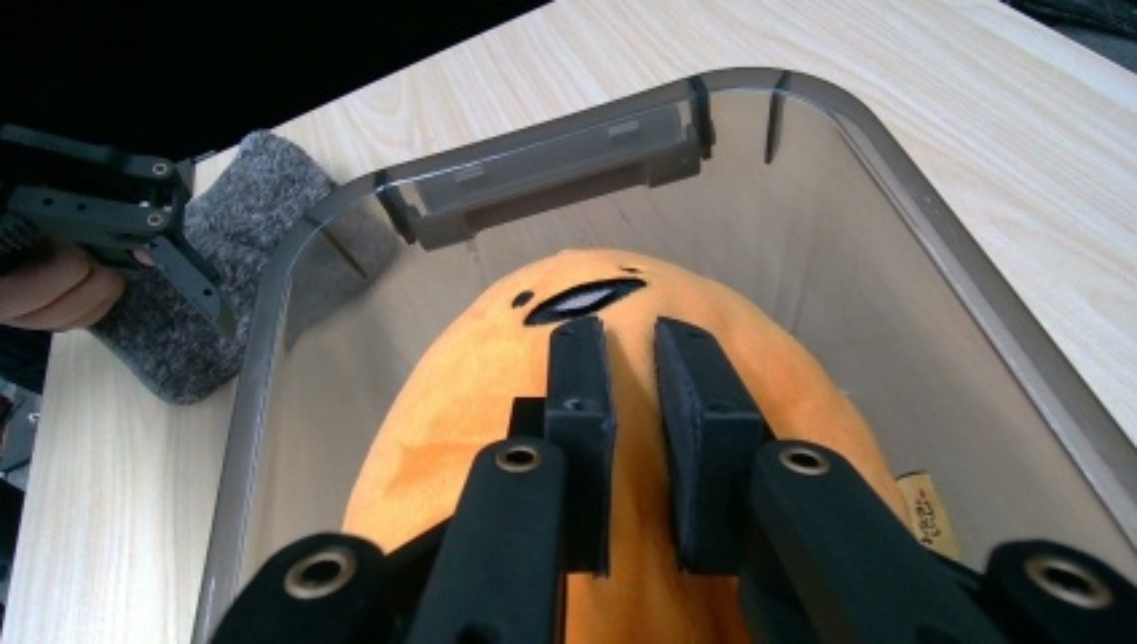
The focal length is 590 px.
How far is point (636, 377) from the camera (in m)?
0.10
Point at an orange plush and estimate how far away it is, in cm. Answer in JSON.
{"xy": [652, 605], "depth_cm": 7.8}
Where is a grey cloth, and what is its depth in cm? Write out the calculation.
Position in the image: (183, 358)
Edge pixels: (140, 373), (315, 166)
Apparent size = sqrt((315 - 140)**2 + (373 - 166)**2) = 271 px
True size ~ 14.1 cm
Depth = focal length * true size / apparent size = 590 * 14.1 / 271 = 30.7 cm
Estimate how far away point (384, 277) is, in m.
0.18
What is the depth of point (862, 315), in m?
0.16
